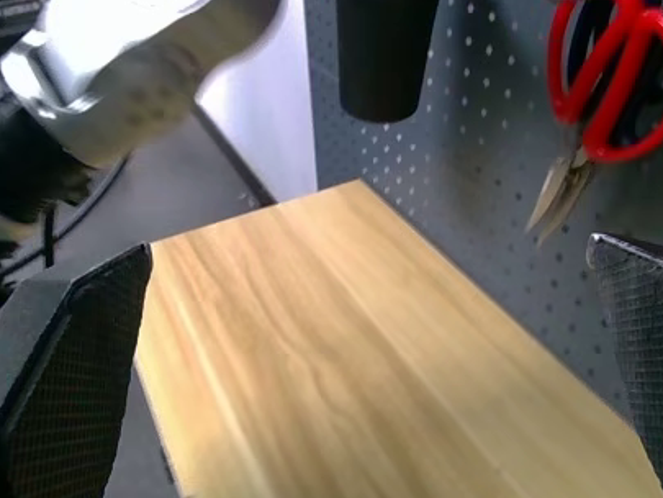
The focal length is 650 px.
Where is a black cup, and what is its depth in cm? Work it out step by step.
Pixel: (383, 9)
Edge pixels: (337, 21), (431, 34)
Span in pixels = √((431 - 337)² + (34 - 21)²) = 95 px
Real span ≈ 6.4 cm
Distance = focal length · real span / span in pixels = 650 · 6.4 / 95 = 43.8 cm
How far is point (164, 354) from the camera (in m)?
0.54
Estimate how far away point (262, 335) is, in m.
0.55
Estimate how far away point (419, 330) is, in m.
0.54
